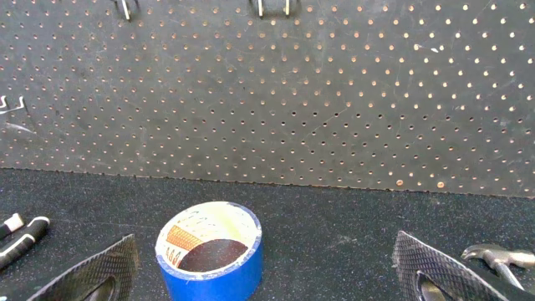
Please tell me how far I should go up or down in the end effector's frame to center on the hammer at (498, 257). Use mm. 137 down
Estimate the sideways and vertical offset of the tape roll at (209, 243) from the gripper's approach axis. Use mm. 63 to the left, then 149 down
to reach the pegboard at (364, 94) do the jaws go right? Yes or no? Yes
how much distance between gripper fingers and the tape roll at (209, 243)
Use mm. 211
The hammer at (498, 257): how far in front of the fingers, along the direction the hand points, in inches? 4.4
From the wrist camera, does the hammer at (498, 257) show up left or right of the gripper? right
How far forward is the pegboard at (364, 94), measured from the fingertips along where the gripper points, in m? 0.237
